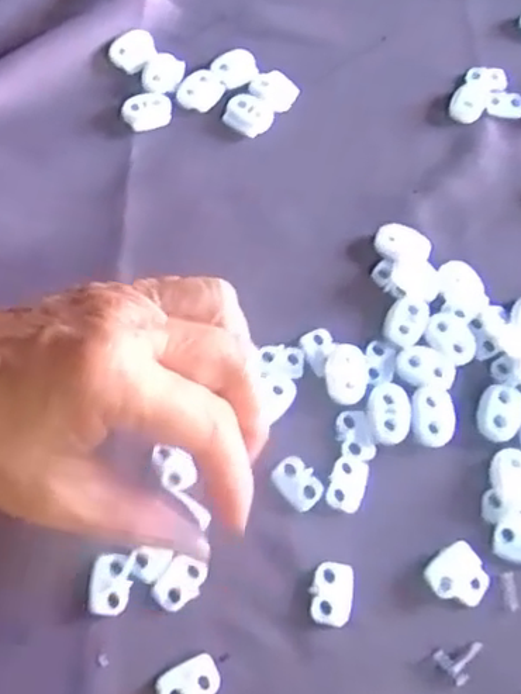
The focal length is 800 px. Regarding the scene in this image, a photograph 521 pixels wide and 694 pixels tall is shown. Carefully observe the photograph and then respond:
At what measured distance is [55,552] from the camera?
29.5 centimetres

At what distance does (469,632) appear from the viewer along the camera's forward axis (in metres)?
0.304

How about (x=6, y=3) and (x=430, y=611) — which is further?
(x=6, y=3)

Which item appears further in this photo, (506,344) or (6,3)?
(6,3)

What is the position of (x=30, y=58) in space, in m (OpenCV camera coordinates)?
(-0.110, -0.137, 0.358)

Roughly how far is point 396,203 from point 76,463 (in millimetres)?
191

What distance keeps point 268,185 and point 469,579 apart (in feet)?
0.573

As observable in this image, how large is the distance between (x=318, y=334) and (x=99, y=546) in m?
0.117

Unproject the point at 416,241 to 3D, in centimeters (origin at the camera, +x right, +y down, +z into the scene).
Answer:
(6.7, -4.7, 35.3)

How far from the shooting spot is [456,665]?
0.982ft

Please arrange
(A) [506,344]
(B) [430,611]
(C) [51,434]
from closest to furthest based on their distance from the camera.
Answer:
(C) [51,434] < (B) [430,611] < (A) [506,344]

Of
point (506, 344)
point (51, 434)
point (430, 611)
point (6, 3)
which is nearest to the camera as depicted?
point (51, 434)

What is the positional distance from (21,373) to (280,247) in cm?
14.7

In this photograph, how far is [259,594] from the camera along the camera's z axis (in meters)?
0.300

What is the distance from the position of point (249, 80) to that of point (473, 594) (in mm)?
236

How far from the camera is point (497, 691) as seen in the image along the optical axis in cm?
29.8

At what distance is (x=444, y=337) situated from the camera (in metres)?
0.338

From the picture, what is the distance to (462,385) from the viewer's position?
334 mm

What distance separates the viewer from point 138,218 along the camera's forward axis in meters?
0.347

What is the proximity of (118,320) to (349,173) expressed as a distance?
162 mm

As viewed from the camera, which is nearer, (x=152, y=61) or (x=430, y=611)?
(x=430, y=611)

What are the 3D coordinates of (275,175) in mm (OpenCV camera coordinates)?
(7, -80, 365)

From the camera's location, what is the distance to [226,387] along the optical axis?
0.270 metres
